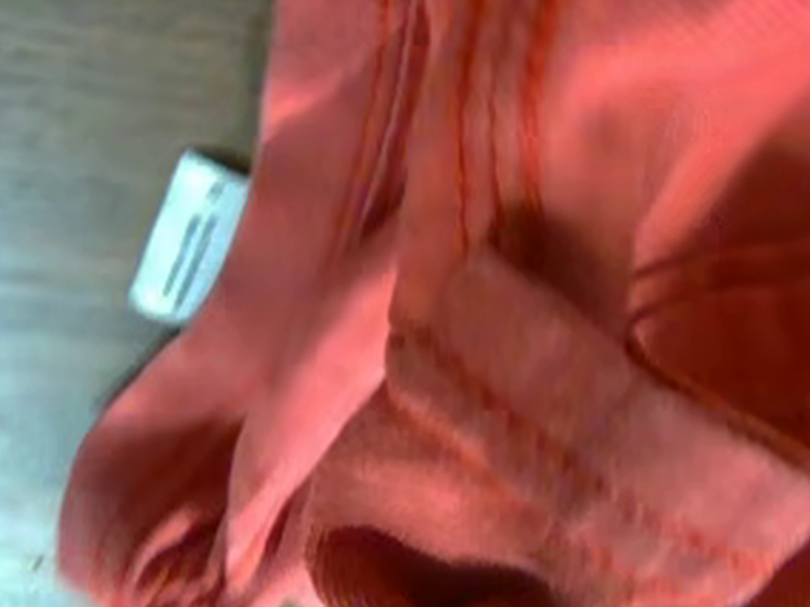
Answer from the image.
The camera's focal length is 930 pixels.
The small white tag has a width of 0.013 m.
